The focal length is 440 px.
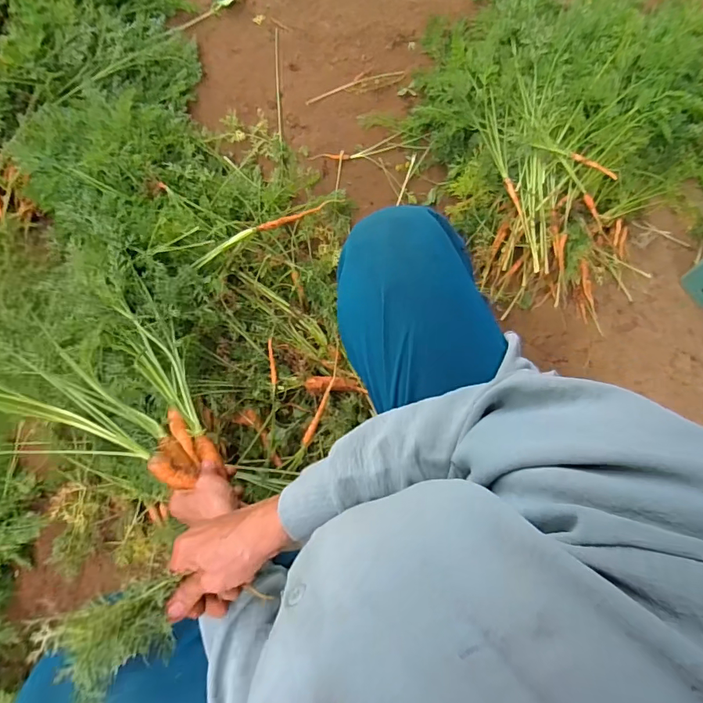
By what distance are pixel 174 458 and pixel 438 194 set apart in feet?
1.987

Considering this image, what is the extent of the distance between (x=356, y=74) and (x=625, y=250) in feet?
1.948

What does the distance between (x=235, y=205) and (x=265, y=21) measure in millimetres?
409

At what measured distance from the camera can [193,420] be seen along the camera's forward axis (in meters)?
0.563

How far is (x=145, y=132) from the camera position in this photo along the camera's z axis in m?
0.753

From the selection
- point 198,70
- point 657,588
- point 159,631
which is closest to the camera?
point 657,588

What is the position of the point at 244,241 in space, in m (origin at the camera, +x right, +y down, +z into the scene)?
(-0.169, -0.180, 0.743)

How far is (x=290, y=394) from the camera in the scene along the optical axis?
2.325 feet

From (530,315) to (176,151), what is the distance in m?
0.674

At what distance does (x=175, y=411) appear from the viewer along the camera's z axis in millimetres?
583

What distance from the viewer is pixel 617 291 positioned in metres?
0.737

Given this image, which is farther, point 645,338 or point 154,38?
point 154,38

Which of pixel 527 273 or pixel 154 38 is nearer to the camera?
pixel 527 273

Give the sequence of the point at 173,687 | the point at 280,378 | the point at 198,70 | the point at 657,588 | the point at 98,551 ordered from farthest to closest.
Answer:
the point at 198,70 > the point at 98,551 > the point at 280,378 > the point at 173,687 > the point at 657,588

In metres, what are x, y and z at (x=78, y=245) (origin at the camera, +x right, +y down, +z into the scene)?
(-0.433, -0.171, 0.753)

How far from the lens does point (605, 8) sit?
721 mm

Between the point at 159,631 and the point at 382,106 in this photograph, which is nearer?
the point at 159,631

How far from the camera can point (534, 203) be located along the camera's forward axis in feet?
2.371

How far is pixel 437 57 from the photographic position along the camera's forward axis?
2.661 ft

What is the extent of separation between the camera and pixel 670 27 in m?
0.730

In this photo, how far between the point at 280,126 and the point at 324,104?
9.4 cm

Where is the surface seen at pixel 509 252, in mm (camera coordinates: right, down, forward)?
(272, -169, 734)

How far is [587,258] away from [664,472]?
2.116 feet
